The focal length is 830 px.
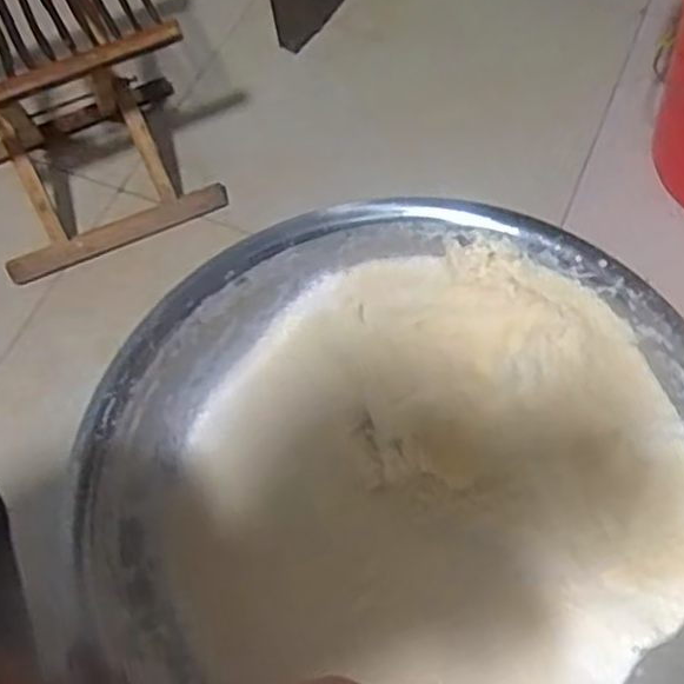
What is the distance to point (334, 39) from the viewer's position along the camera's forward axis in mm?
1261

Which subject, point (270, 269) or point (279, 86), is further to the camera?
point (279, 86)

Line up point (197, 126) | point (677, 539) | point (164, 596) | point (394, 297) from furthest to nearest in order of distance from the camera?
point (197, 126)
point (394, 297)
point (164, 596)
point (677, 539)

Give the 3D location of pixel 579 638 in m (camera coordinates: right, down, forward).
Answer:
(0.234, 0.292, 0.813)

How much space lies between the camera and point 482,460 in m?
0.84

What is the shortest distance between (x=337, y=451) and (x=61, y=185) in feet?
1.85

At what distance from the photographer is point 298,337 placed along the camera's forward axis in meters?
0.98

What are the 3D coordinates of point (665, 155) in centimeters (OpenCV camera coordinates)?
(40.2, -23.1, 101.4)

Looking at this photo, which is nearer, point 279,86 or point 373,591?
point 373,591

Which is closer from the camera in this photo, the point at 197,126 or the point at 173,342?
the point at 173,342

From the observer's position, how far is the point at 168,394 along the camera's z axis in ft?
2.97

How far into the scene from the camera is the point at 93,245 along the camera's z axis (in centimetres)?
112.0

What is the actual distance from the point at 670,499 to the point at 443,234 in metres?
0.37

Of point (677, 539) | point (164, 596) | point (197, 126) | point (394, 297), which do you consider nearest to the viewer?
point (677, 539)

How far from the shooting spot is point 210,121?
4.024 ft

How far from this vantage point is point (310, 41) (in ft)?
4.10

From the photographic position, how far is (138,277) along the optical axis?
112.2 cm

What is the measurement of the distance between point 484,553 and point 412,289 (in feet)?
0.99

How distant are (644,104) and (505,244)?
0.41 meters

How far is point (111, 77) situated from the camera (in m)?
0.95

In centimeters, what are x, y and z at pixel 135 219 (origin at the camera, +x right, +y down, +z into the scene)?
(-27.5, -16.4, 112.1)

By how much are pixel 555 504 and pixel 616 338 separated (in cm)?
18.8

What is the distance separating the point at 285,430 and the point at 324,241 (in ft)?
0.71
